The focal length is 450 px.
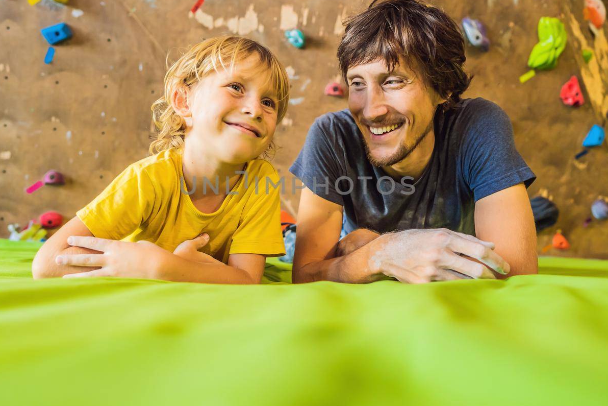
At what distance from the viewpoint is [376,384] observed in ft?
1.00

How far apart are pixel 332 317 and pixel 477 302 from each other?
0.18 m

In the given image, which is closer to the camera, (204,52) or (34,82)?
(204,52)

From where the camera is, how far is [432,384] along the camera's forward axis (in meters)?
0.30

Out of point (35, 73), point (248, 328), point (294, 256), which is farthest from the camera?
point (35, 73)

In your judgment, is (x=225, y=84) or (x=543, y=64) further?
(x=543, y=64)

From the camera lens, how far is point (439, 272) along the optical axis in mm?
735

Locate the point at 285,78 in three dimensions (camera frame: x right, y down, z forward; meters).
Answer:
(-0.05, -0.32, 1.14)

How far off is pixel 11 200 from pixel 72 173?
12.1 inches

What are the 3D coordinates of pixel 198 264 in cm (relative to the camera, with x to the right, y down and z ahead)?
(-20, 11, 84)

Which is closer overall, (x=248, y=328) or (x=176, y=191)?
(x=248, y=328)

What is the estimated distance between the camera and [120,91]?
217 cm

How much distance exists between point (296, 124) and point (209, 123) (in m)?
1.24

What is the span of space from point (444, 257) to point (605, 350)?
396 millimetres

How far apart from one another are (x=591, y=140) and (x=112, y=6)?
2480 millimetres

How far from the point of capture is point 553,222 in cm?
229

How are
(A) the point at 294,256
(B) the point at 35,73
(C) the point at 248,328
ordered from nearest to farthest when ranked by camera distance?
(C) the point at 248,328 → (A) the point at 294,256 → (B) the point at 35,73

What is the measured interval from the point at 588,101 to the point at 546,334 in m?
2.40

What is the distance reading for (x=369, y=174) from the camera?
1.17m

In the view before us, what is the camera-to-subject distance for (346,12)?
2.18 metres

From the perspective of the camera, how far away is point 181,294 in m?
0.51

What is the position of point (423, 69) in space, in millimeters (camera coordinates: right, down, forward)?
(278, -313, 1048)

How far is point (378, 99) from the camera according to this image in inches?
40.7
